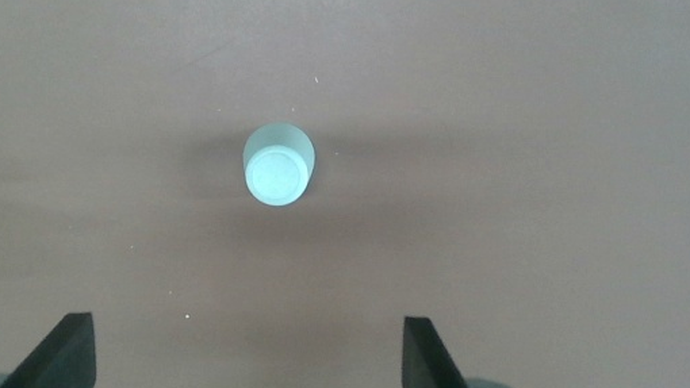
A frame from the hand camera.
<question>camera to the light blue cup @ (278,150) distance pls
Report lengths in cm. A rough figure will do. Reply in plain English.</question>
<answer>The light blue cup @ (278,150) is at a depth of 47 centimeters.</answer>
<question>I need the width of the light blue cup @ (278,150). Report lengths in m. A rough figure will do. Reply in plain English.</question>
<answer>To fit around the light blue cup @ (278,150), the fingers should spread 0.06 meters.</answer>
